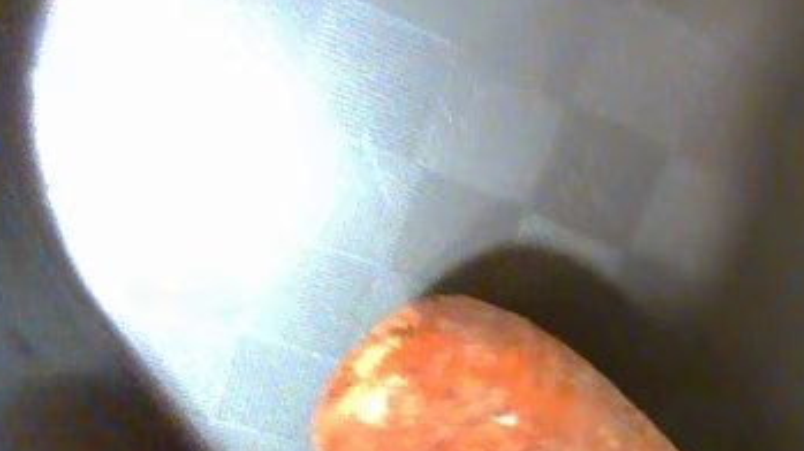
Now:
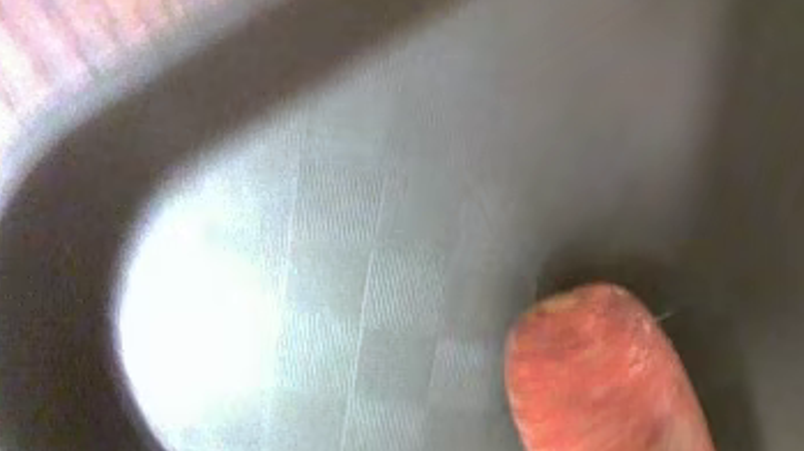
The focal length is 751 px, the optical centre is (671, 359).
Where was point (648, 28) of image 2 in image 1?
out of view
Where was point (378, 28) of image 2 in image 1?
out of view
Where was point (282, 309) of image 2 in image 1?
[297, 123]
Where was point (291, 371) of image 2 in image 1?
[297, 222]
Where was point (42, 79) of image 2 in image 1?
out of view
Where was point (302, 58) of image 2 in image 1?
out of view
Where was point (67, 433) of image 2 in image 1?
out of view
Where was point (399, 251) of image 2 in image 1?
[491, 71]
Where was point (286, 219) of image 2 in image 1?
out of view
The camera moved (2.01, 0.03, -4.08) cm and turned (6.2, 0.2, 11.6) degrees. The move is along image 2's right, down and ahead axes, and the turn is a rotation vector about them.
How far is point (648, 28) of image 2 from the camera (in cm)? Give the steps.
In image 1: out of view, so can't triangulate
Depth by eye: about 12.2 cm
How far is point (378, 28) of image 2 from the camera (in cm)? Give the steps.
In image 1: out of view, so can't triangulate
Depth by eye: about 11.1 cm
